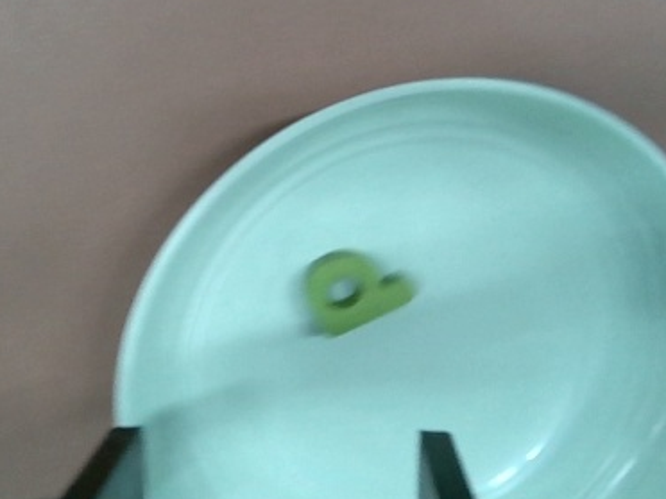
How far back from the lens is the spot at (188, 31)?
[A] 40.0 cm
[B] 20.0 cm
B

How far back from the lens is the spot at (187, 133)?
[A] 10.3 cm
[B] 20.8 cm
B

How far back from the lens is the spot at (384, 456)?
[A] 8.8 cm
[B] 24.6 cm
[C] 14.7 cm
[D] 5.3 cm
B

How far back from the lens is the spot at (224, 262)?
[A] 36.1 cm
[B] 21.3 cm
B

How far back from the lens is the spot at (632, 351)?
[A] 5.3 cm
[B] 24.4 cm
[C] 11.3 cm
B

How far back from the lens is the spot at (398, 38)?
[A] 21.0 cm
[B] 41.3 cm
A

